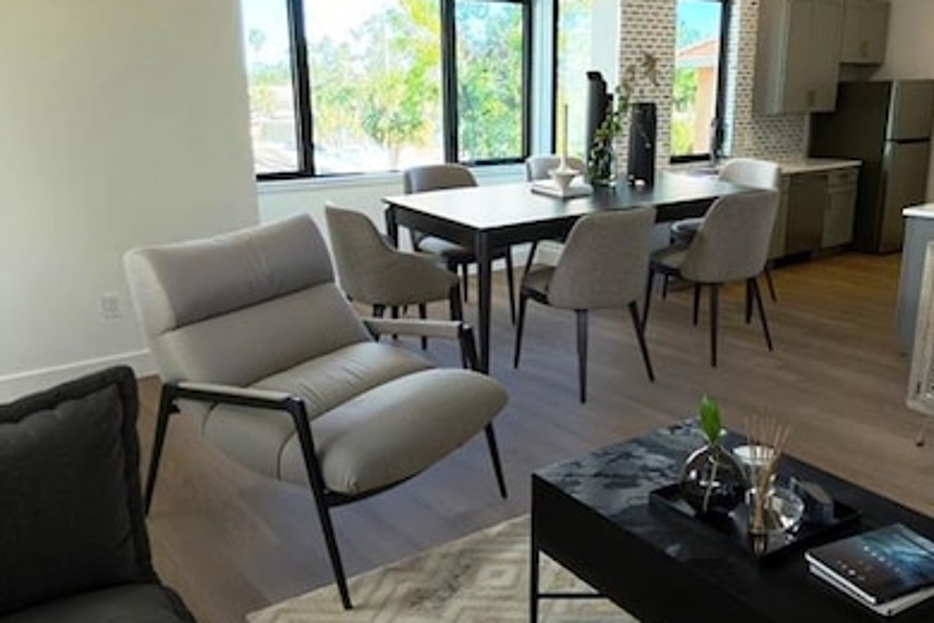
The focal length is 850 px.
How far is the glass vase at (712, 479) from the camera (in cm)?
191.8
